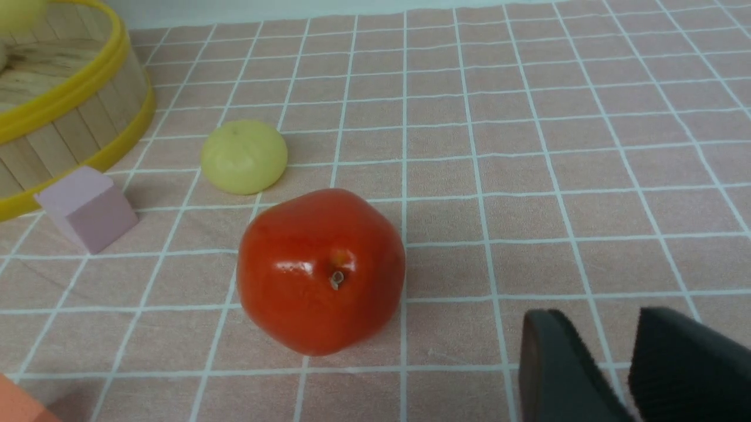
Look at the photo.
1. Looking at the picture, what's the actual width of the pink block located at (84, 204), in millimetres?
41 millimetres.
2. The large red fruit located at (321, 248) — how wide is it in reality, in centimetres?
7.7 centimetres.
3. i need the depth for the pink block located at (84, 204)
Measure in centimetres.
30.8 centimetres.
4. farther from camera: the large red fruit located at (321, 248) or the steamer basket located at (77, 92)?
The steamer basket.
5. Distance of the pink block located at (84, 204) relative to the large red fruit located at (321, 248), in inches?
6.8 inches.
